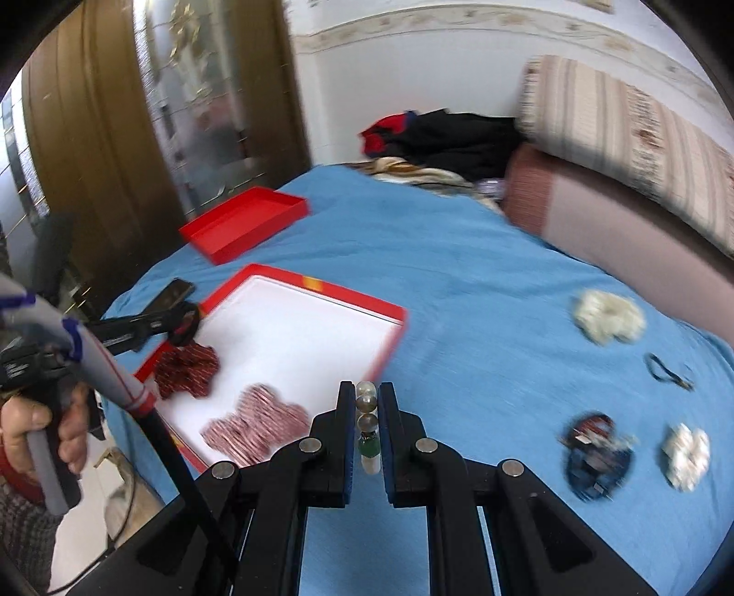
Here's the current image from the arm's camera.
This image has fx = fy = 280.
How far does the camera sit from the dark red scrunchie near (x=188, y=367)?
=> 27.2 centimeters.
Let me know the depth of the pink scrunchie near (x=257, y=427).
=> 22.9 centimeters.
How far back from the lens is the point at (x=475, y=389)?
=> 27.3 centimeters.
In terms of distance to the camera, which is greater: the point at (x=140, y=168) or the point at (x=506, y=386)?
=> The point at (x=140, y=168).
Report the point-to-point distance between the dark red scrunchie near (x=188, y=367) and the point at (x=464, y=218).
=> 51.3 centimeters.
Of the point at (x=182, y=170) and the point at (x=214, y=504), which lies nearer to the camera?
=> The point at (x=214, y=504).
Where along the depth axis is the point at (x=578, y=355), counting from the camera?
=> 27.7 centimeters.
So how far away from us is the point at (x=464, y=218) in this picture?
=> 49.6 centimeters.
